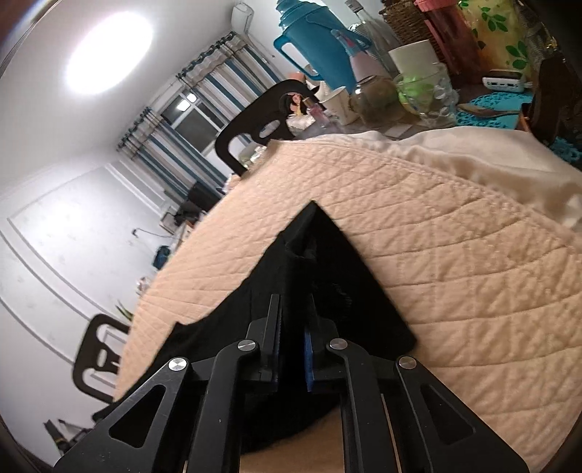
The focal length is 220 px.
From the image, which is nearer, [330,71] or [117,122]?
[330,71]

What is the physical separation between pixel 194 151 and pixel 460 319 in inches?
179.03

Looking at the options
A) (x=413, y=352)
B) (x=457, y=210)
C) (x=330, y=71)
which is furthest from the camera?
(x=330, y=71)

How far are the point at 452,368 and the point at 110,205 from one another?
3437 mm

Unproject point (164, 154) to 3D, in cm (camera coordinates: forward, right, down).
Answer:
(363.2, -243.4, -175.6)

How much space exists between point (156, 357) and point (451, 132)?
60.3cm

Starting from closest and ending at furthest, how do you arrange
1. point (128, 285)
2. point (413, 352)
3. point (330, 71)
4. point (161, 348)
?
point (413, 352)
point (161, 348)
point (330, 71)
point (128, 285)

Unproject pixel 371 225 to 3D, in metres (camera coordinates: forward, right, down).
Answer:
(0.222, 0.086, -0.019)

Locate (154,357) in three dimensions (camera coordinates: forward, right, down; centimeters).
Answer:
(36.8, -28.6, 24.0)

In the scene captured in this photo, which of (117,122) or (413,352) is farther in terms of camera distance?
(117,122)

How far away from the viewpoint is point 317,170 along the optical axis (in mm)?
379

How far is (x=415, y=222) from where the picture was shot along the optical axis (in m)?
0.184

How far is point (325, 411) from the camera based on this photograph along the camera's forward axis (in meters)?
0.132

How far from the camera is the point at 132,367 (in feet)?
1.483

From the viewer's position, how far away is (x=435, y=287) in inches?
5.45

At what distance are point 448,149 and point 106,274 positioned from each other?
2.513m

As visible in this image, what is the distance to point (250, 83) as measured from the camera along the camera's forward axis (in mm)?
3411

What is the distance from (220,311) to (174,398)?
0.266m

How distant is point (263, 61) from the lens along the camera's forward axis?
10.545 ft

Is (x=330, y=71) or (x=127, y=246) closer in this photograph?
(x=330, y=71)

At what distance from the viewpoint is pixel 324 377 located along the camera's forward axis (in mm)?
65

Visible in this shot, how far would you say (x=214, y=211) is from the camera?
72.2 cm

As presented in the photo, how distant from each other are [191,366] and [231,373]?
0.018 metres
